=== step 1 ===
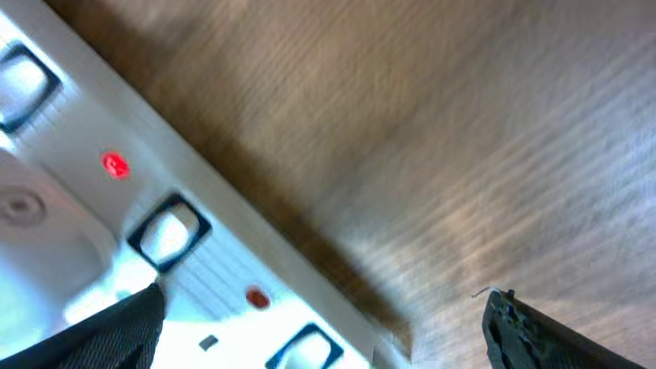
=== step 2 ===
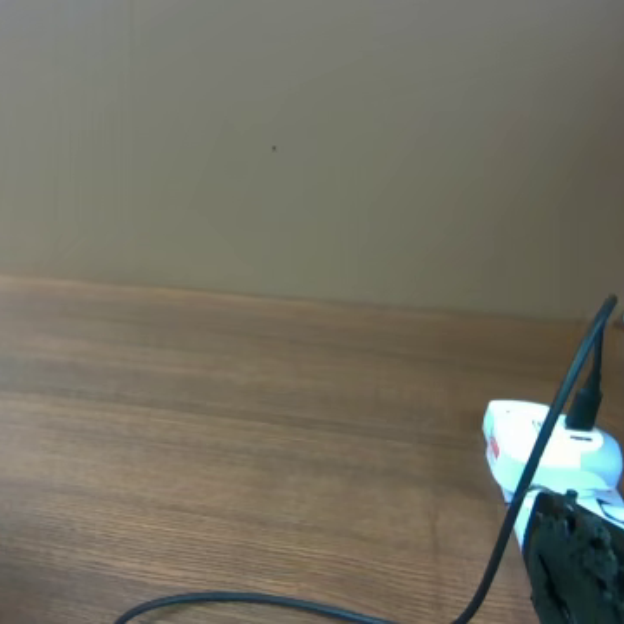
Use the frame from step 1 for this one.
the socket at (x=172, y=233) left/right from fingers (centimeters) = left by 4.1
